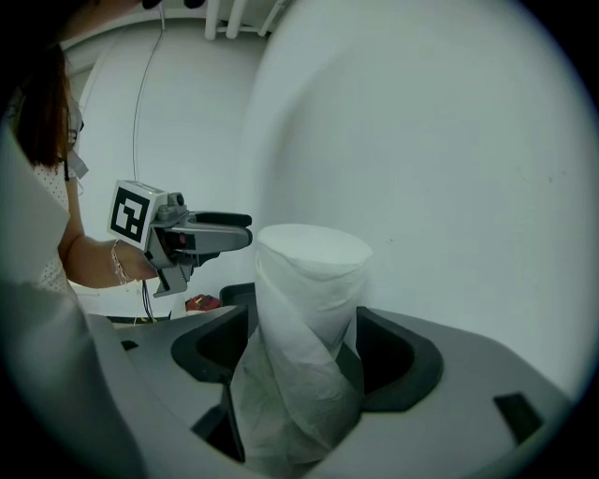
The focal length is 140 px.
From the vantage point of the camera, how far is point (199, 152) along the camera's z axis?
25.72 inches

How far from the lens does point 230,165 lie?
2.449 ft

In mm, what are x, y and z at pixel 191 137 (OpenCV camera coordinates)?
(-665, -621, 613)

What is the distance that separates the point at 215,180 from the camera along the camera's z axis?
71.8cm

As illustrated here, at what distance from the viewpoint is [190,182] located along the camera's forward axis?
651mm

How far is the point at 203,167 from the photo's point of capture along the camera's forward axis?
0.676m

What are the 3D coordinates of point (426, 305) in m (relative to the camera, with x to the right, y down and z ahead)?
(0.106, 0.056, 0.089)

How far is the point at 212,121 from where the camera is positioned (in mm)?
660

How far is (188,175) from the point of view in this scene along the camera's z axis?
641 mm

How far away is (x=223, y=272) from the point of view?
0.543 meters

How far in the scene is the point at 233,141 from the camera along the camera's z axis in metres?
0.737
